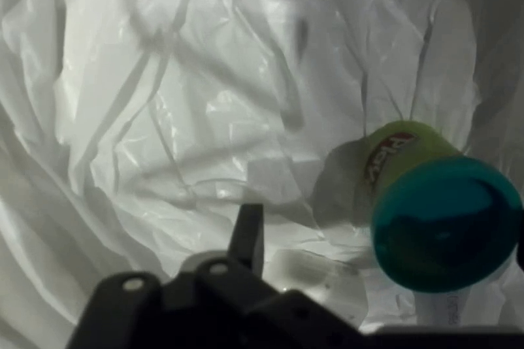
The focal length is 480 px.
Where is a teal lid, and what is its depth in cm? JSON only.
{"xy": [447, 212], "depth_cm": 15.5}
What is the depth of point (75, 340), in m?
0.09
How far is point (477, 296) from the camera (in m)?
0.24
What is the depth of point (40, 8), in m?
0.18
